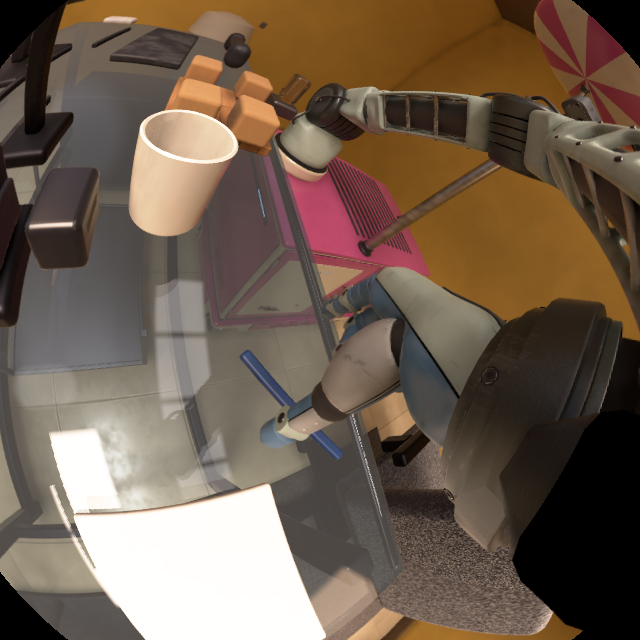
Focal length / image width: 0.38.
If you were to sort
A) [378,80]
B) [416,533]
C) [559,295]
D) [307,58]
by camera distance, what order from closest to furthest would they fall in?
[416,533] < [559,295] < [307,58] < [378,80]

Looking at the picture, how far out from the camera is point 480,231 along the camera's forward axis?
1346 mm

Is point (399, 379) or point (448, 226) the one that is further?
point (448, 226)

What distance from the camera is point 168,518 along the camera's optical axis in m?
0.105

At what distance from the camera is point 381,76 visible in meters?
1.453

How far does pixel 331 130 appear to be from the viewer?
1.592ft

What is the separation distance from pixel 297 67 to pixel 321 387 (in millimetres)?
2459

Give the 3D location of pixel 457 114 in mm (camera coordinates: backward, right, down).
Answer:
(-234, 205, -307)

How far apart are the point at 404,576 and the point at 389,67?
10.330 ft

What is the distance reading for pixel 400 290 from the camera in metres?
0.088

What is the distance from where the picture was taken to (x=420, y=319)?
0.225 ft

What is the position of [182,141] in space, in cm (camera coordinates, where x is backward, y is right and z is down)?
(-16.2, -12.9, -16.7)

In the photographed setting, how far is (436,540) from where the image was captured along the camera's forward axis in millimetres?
282

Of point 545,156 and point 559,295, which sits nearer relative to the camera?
point 545,156

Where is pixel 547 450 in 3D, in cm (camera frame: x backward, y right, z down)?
(-1.3, 2.0, 1.2)

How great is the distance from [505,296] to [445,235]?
2.001ft

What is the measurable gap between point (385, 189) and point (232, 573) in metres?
1.300

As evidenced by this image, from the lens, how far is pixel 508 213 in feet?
3.854

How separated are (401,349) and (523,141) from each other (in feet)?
1.072

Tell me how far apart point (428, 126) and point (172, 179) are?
40.7 centimetres

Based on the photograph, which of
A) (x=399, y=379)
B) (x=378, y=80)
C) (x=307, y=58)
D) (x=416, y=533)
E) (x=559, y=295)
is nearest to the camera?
(x=399, y=379)

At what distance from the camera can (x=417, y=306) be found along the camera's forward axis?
7.4cm

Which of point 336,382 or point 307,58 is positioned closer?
point 336,382
